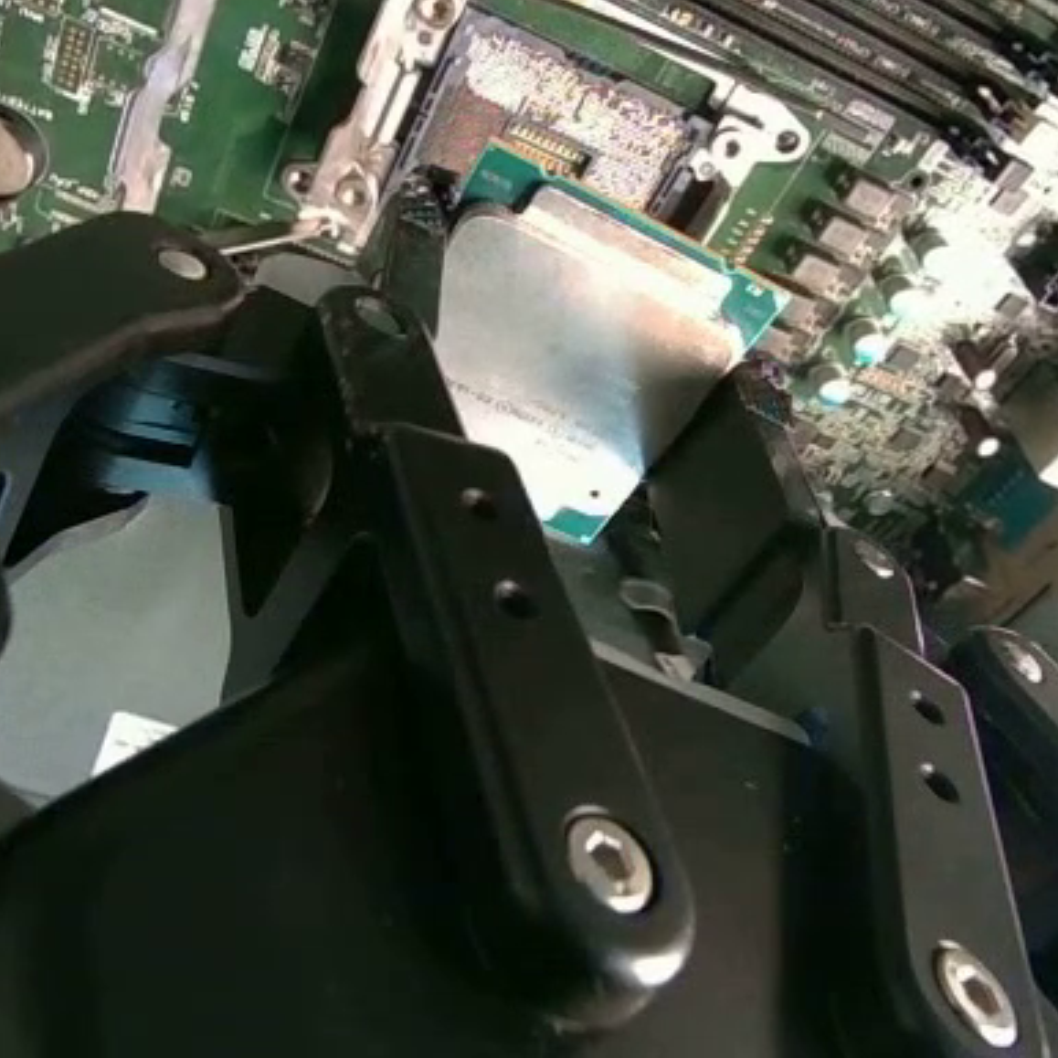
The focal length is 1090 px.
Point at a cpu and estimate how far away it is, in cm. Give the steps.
Position in the image: (585, 330)
Endpoints: (441, 279), (684, 424)
Span in pixels = √((684 − 441)² + (424 − 279)²) = 283 px
Real span ≈ 3.9 cm
Distance from the camera = focal length × real span / span in pixels = 1090 × 3.9 / 283 = 15.0 cm
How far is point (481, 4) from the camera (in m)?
0.22
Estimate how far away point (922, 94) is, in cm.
23.0
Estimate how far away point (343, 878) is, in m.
0.06
